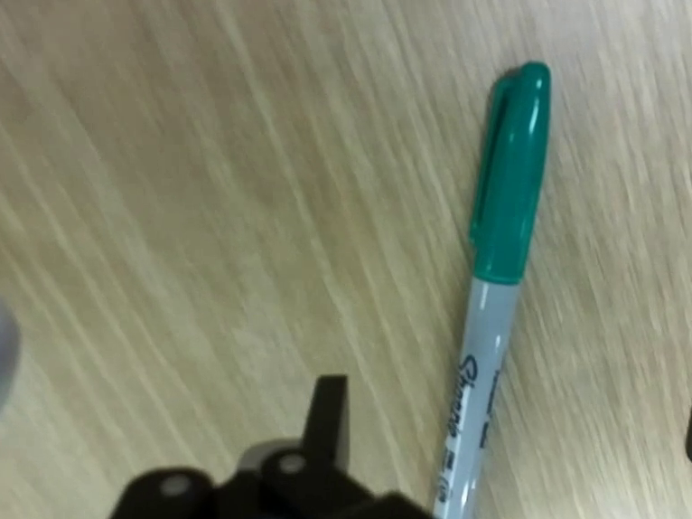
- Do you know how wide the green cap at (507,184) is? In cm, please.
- 1.5 cm
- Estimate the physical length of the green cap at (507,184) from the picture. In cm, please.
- 5.2 cm
